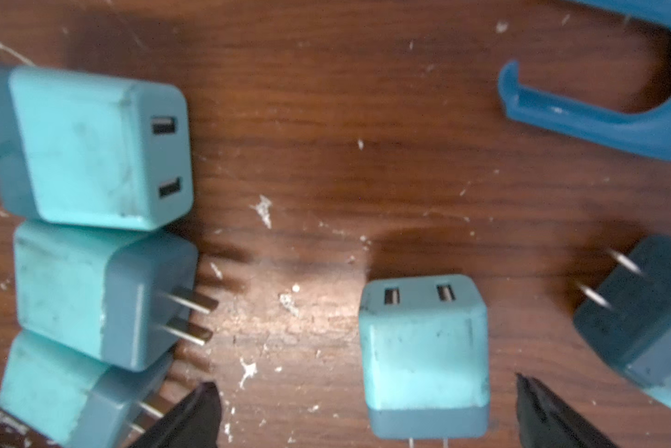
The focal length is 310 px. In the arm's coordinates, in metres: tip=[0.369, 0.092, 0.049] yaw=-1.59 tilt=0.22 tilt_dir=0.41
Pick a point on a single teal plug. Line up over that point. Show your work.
Single teal plug: at (423, 358)
Spot straight below the gripper: (356, 389)
Error right in the image ≈ 0.020 m
Error up in the image ≈ 0.013 m
Image right, in the arm's axes = (cos(yaw), sin(yaw)) = (cos(-1.59), sin(-1.59)) = (-0.019, -1.000)
Image up, in the arm's axes = (-sin(yaw), cos(yaw)) = (1.000, -0.019)
Move = error right × image right + error up × image up = 0.020 × (-0.019, -1.000) + 0.013 × (1.000, -0.019) = (0.013, -0.020) m
Goal = tip + move = (0.369, 0.092) + (0.013, -0.020) = (0.382, 0.072) m
Distance to move = √(0.013² + (-0.020)²) = 0.024 m
Lined up already (within 0.02 m)? 0.024 ≥ 0.02, so no
